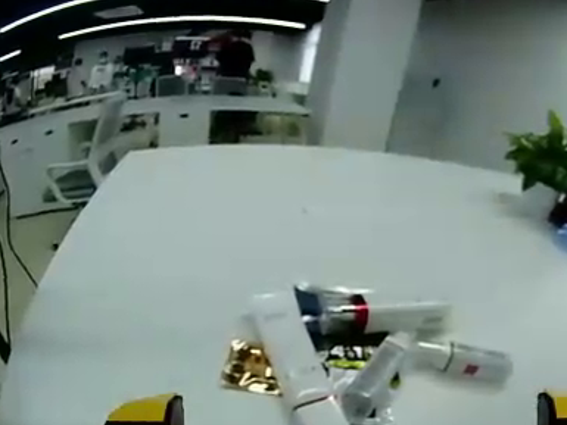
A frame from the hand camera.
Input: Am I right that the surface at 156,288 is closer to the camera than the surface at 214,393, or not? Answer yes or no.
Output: no
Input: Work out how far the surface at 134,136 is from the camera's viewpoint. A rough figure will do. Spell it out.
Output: fourteen feet
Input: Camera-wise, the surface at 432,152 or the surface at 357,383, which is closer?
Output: the surface at 357,383
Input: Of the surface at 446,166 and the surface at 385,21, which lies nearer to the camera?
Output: the surface at 446,166
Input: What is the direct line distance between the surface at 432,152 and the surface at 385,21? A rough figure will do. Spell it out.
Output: five feet
